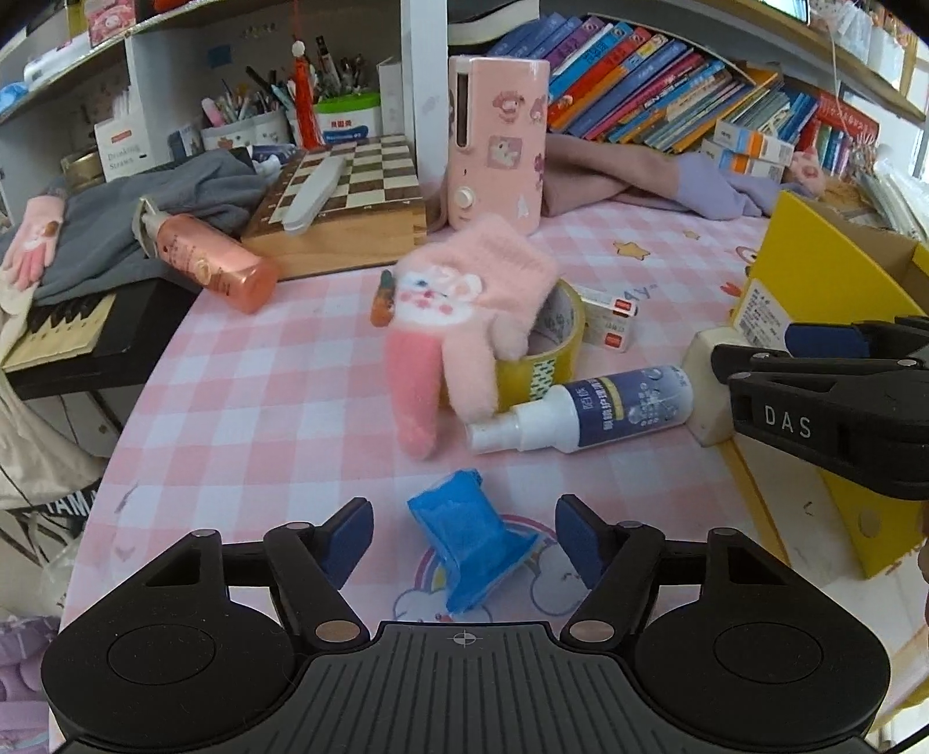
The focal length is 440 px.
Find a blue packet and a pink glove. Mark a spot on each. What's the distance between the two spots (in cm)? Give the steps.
Blue packet: pixel (475, 548), depth ≈ 15.5 cm
Pink glove: pixel (469, 297), depth ≈ 20.8 cm
Difference in the image plane ≈ 10.5 cm
Depth difference = 20.8 - 15.5 = 5.3 cm
Straight-line distance = sqrt(difference in the image plane^2 + depth difference^2) = sqrt(10.5^2 + 5.3^2) = 11.8 cm
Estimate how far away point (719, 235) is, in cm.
40.6
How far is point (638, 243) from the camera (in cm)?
37.0
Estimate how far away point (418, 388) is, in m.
0.187
